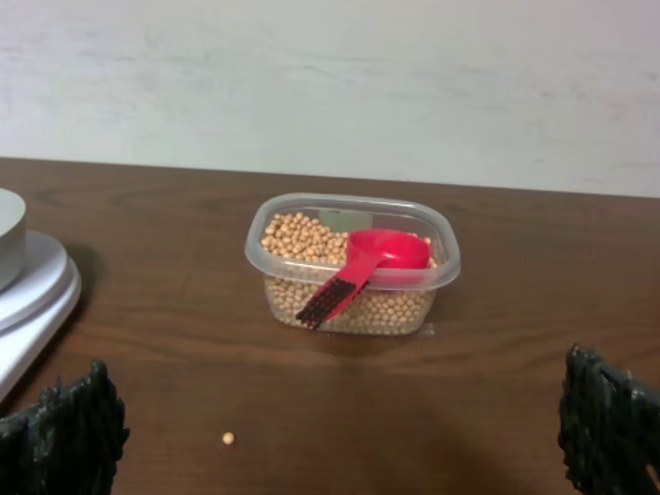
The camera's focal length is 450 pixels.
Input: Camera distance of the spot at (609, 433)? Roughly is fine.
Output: 3 inches
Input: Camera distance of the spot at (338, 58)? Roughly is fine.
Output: 21 inches
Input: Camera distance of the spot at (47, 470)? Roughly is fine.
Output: 3 inches
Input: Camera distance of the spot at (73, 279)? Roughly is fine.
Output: 14 inches
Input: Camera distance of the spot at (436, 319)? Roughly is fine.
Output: 15 inches
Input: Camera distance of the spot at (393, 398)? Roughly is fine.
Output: 12 inches
